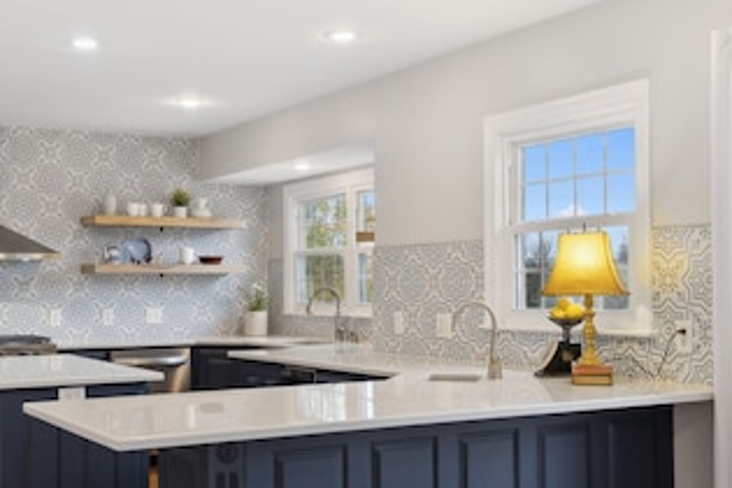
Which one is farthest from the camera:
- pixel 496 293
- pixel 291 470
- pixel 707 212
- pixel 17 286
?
pixel 17 286

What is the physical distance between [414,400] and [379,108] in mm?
2597

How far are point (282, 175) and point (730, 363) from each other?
14.3ft

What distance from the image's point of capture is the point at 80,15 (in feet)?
14.4

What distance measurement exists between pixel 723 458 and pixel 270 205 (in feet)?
16.5

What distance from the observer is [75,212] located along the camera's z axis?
7.46 metres

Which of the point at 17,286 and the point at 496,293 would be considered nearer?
the point at 496,293

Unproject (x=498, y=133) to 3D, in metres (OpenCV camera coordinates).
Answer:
(0.60, -0.50, 4.80)

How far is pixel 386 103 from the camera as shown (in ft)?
18.4

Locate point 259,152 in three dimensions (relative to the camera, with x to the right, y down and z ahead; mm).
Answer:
(-710, -605, 6992)

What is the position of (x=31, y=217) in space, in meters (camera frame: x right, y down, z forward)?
(-2.33, -0.18, 7.30)

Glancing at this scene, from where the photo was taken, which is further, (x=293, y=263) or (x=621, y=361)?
(x=293, y=263)

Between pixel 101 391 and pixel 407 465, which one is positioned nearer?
pixel 407 465

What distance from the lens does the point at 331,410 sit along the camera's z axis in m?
3.12

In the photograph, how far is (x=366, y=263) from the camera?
6.97 meters

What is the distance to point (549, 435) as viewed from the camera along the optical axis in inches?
140

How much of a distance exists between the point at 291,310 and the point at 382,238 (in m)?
2.29

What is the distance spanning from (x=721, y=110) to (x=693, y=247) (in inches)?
20.1

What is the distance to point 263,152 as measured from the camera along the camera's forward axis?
693 cm

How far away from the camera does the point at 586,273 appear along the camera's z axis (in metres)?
3.88

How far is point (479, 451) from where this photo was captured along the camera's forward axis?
3380 millimetres

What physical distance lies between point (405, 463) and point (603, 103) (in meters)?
1.81

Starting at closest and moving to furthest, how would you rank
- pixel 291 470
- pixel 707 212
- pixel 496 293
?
pixel 291 470 → pixel 707 212 → pixel 496 293
